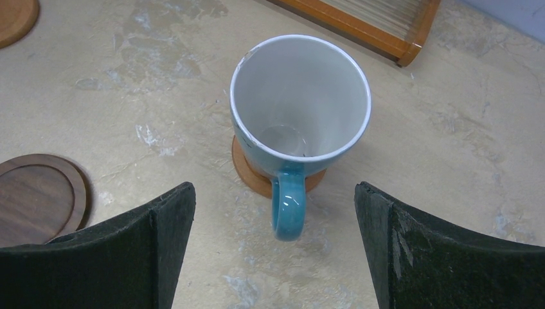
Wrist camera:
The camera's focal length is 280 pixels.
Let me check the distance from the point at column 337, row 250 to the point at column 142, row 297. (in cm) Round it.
That's roughly 18 centimetres.
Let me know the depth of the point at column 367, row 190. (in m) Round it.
It's roughly 0.13 metres from the lens.
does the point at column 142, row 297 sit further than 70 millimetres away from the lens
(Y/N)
Y
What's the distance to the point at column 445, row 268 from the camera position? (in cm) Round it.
7 centimetres from the camera.
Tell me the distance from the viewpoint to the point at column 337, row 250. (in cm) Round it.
I'd say 24 centimetres.
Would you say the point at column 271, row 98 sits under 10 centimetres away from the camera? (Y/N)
N
